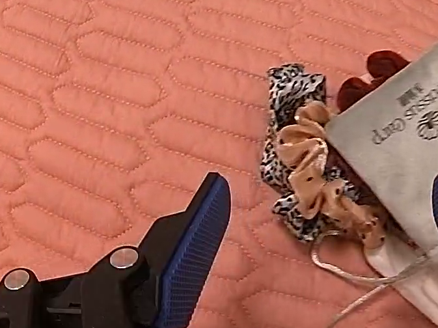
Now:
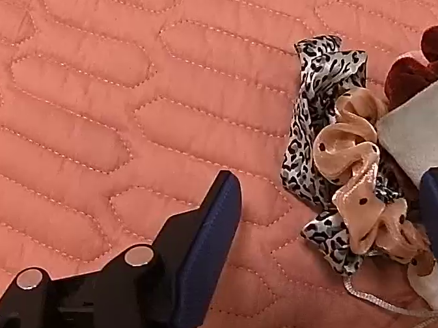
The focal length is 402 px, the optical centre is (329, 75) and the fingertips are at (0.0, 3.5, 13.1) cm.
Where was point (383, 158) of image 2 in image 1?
[329, 150]
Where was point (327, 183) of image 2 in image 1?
[287, 170]
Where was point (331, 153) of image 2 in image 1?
[288, 146]
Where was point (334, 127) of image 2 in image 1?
[291, 128]
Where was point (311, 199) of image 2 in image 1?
[281, 186]
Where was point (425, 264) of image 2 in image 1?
[374, 238]
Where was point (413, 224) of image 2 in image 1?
[355, 202]
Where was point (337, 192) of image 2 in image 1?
[291, 173]
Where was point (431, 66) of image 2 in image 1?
[373, 82]
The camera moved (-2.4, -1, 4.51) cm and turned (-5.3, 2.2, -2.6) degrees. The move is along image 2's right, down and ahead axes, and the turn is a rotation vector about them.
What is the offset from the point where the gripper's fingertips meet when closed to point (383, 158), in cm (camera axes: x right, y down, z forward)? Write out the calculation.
Match in image 1: (329, 150)
Lens distortion: small
With the camera's turn undone = (329, 150) rotated by (5.3, -2.2, 2.6) degrees = (311, 112)
Shift in x = 311 − 383 = -72 px
Pixels from centre = 311 − 329 = -18 px
Depth = (focal length × move right − pixels from centre × move ahead) / shift = (402 × (-2.4) − (-18) × 4.51) / (-72) = (-964.8 − (-81.18)) / (-72) = -883.62 / (-72) = 12.3 cm
Right of the camera = (x − centre x) × depth / focal length = (383 − 329) × 12.3 / 402 = 1.7 cm
Down from the camera = (y − centre y) × depth / focal length = (158 − 75) × 12.3 / 402 = 2.5 cm
From the fingertips = (right, down, depth) − fingertips = (1.7, 2.5, 12.3) − (0.0, 3.5, 13.1) = (1.7, -1.0, -0.8) cm
Between the fingers? maybe
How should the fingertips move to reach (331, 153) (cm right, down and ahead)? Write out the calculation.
Match in image 1: (288, 146)
Lens distortion: small
With the camera's turn undone = (288, 146) rotated by (5.3, -2.2, 2.6) degrees = (271, 106)
Shift in x = 271 − 331 = -60 px
Pixels from centre = 271 − 329 = -58 px
Depth = (focal length × move right − pixels from centre × move ahead) / shift = (402 × (-2.4) − (-58) × 4.51) / (-60) = (-964.8 − (-261.58)) / (-60) = -703.22 / (-60) = 11.7 cm
Right of the camera = (x − centre x) × depth / focal length = (331 − 329) × 11.7 / 402 = 0.1 cm
Down from the camera = (y − centre y) × depth / focal length = (153 − 75) × 11.7 / 402 = 2.3 cm
From the fingertips = (right, down, depth) − fingertips = (0.1, 2.3, 11.7) − (0.0, 3.5, 13.1) = (0.1, -1.2, -1.4) cm
Between the fingers? maybe
